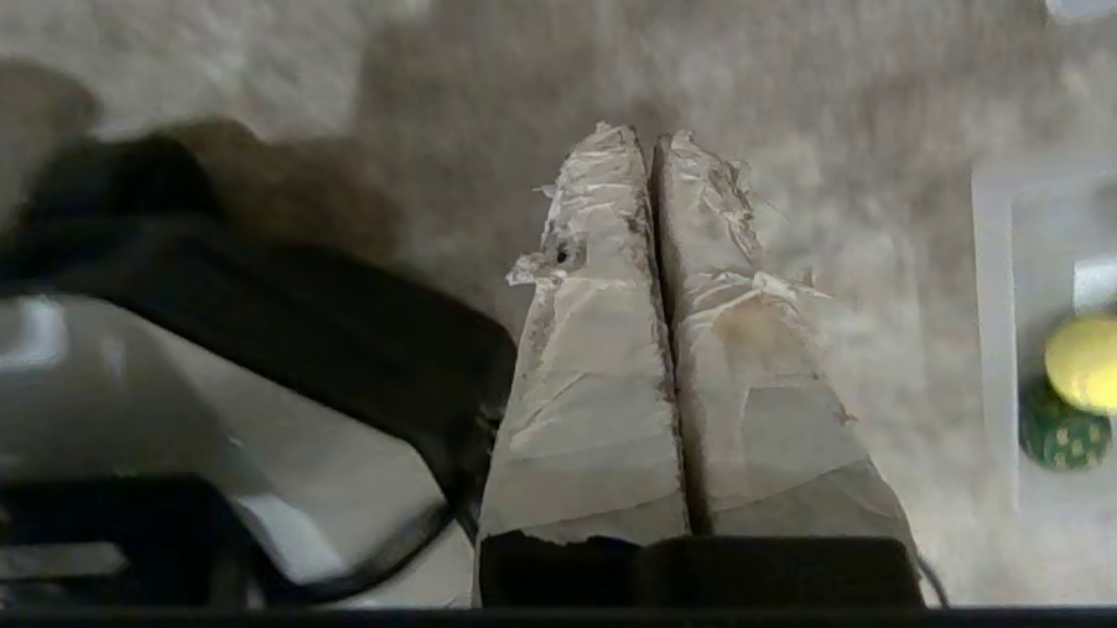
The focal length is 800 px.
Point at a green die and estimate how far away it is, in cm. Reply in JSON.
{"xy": [1066, 435], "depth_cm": 55.6}
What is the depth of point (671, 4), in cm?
50.2
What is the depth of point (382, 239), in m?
0.580
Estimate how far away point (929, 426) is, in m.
0.619
